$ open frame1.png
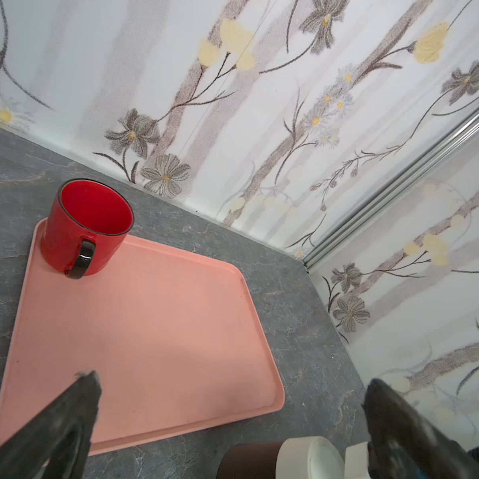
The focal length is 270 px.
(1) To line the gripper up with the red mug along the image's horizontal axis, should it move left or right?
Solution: left
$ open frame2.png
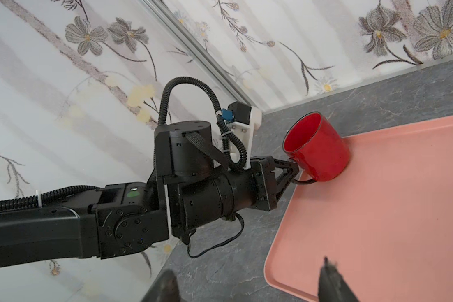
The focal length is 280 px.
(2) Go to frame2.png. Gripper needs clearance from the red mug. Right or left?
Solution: left
